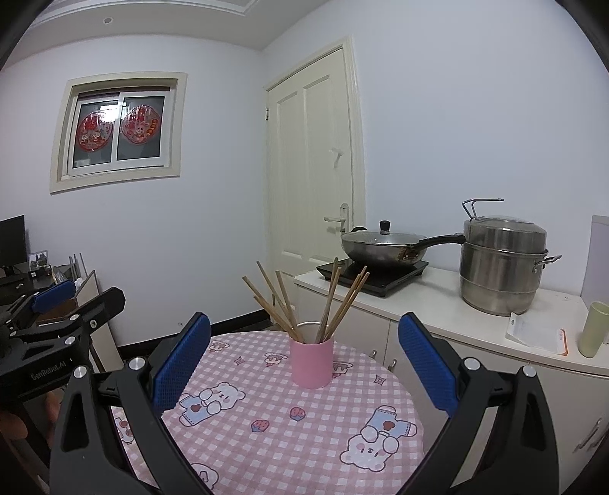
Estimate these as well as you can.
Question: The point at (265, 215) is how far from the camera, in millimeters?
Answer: 1914 mm.

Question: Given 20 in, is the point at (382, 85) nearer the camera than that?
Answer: No.

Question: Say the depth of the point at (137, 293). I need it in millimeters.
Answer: I'd say 1359 mm.

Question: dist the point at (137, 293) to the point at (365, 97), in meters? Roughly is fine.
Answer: My estimate is 1.89 m.

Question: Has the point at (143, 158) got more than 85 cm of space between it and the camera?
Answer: Yes.

